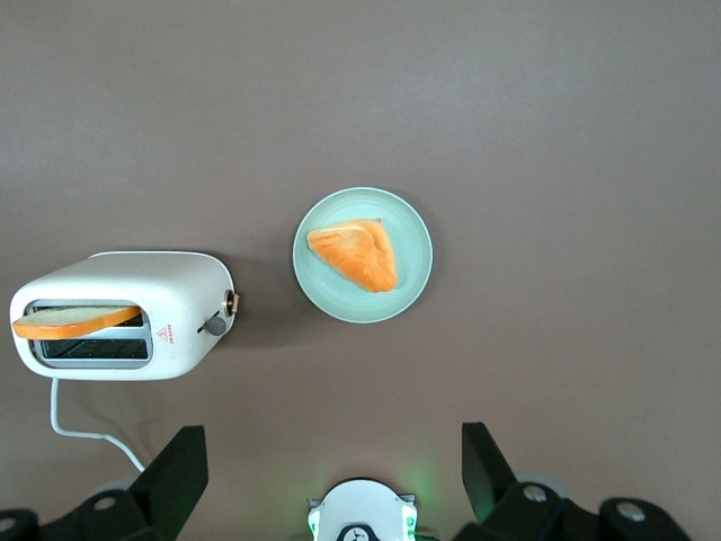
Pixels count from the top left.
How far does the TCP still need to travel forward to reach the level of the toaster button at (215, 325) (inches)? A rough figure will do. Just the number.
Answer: 15
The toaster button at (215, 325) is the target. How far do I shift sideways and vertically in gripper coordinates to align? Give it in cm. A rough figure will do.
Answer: 18 to the left, 6 down
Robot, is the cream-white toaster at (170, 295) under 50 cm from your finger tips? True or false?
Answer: True
